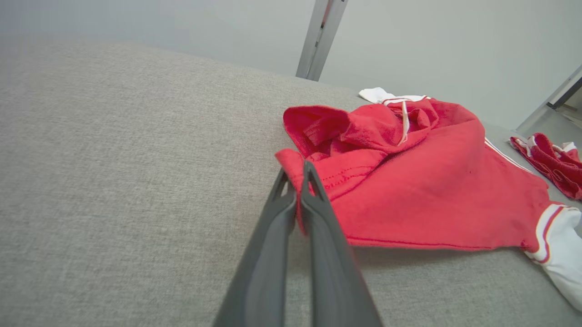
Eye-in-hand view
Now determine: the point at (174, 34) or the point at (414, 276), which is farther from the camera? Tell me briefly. The point at (174, 34), I'd say.
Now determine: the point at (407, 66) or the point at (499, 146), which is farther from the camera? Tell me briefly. The point at (407, 66), I'd say.
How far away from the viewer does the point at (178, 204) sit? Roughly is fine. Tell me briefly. It's roughly 0.15 m from the lens.
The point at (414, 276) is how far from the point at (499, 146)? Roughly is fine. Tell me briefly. roughly 0.38 m
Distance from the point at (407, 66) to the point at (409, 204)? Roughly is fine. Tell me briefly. Straight line: 0.67 m.
